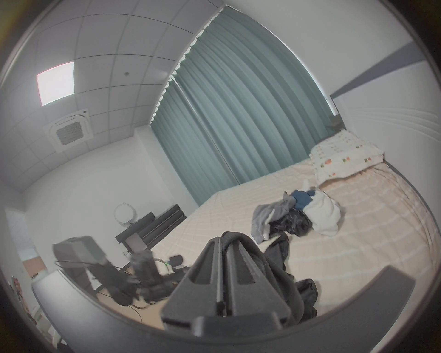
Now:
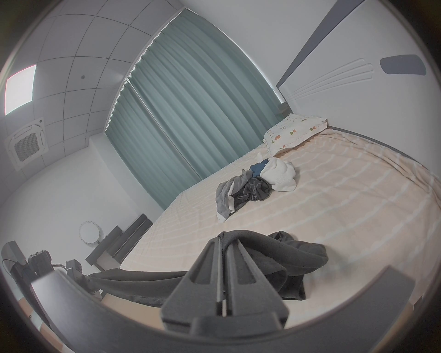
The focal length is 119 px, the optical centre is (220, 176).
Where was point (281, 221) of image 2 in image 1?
[311, 269]
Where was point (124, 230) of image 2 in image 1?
[157, 217]
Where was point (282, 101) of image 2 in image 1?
[334, 113]
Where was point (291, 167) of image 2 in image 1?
[337, 210]
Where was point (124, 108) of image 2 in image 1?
[169, 104]
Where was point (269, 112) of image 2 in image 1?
[318, 121]
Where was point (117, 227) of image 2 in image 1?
[151, 213]
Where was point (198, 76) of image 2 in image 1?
[244, 77]
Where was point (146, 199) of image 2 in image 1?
[182, 191]
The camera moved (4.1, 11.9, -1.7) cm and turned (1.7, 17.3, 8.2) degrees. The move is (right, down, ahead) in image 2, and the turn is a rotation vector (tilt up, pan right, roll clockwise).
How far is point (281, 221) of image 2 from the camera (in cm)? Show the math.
In image 1: (311, 269)
Lens distortion: too large to triangulate
Estimated depth ≈ 34.6 cm
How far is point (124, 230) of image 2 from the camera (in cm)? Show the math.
In image 1: (157, 217)
Lens distortion: too large to triangulate
Estimated depth ≈ 215.0 cm
